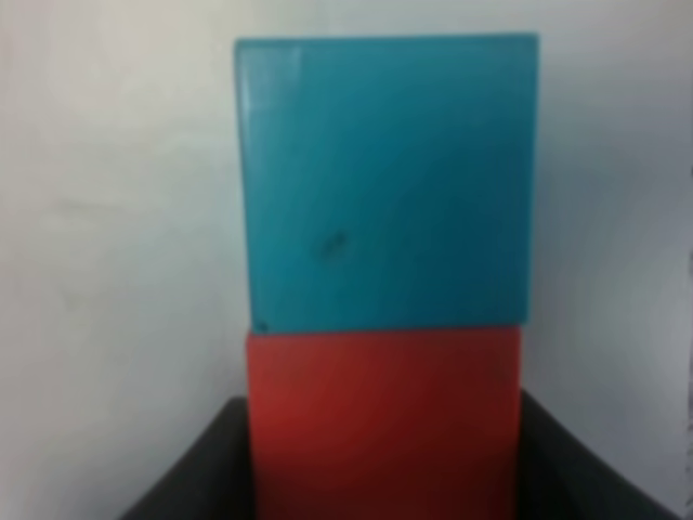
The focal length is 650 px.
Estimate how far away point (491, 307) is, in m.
0.093
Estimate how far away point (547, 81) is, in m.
0.131
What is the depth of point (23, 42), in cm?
11.9
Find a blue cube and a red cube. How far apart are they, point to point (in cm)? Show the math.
Blue cube: pixel (384, 179), depth ≈ 8.7 cm
Red cube: pixel (384, 423), depth ≈ 9.6 cm
Difference across the image ≈ 3.5 cm
Depth difference = 9.6 - 8.7 = 0.9 cm
Distance = √(difference across the image² + depth difference²) = √(3.5² + 0.9²) = 3.6 cm
